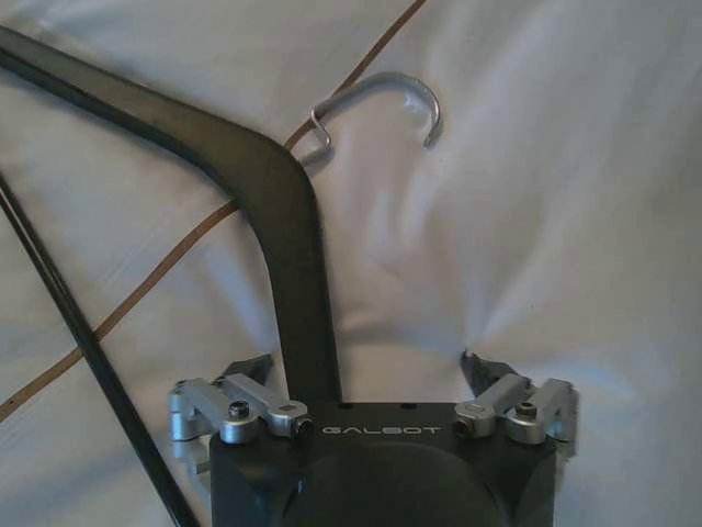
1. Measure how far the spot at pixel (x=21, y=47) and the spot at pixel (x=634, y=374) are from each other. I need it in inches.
Best guess: 15 in.
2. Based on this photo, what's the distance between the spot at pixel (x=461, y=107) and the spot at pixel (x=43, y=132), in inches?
They're about 9 in apart.
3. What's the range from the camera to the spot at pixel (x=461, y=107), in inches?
About 8 in from the camera.
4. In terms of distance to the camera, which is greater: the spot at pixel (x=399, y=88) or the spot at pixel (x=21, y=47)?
The spot at pixel (x=21, y=47) is deeper.
